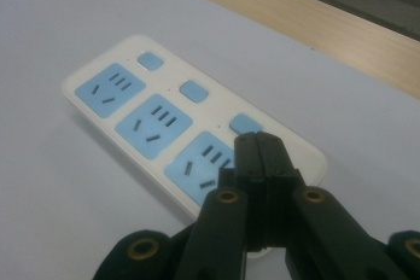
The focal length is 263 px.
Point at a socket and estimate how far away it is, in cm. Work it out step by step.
Location: (197, 164)
Endpoints: (180, 189), (223, 141)
Apparent size = √((223 - 180)² + (189 - 141)²) = 64 px
True size ≈ 3.5 cm
Depth = focal length × true size / apparent size = 263 × 3.5 / 64 = 14.4 cm
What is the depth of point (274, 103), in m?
0.199
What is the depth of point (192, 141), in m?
0.148
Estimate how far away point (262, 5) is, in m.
0.295
